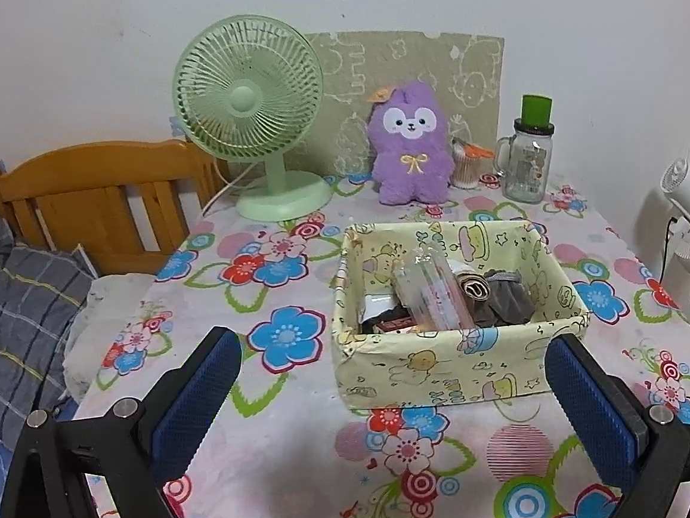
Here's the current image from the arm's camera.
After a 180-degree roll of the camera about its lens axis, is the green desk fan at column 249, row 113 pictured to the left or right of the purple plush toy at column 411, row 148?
Right
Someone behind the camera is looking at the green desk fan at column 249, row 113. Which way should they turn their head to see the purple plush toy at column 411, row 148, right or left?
Right
